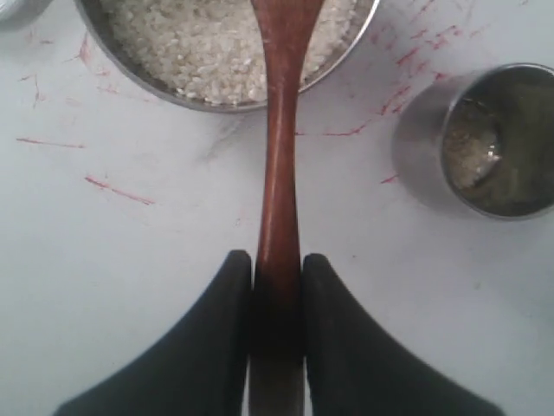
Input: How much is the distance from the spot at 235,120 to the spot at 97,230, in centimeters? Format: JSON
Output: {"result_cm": 10.7}
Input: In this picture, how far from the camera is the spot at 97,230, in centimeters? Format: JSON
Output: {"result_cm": 26.1}
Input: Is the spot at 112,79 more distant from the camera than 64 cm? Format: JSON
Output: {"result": false}
